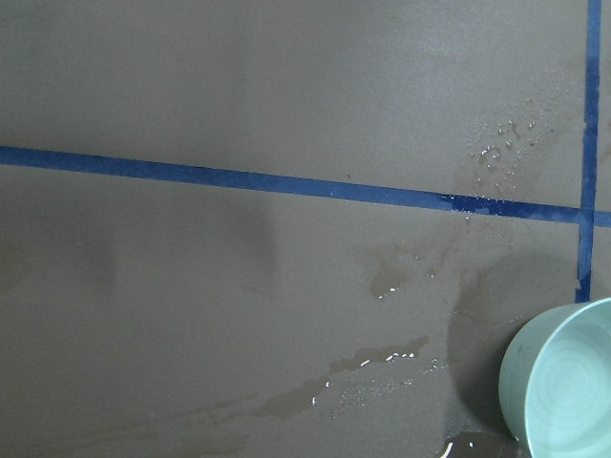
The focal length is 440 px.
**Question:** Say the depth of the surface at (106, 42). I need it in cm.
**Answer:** The camera is 24.6 centimeters from the surface at (106, 42).

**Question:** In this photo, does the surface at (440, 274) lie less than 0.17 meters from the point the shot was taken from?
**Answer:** no

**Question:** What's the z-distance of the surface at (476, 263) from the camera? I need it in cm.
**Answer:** It's about 27.3 centimeters away.

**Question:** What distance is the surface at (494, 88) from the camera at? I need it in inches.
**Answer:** I'd say 10.9 inches.

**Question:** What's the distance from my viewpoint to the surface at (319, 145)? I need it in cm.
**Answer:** 26.2 centimeters.

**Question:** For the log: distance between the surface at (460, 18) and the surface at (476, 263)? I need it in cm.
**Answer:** It's about 15.3 centimeters.

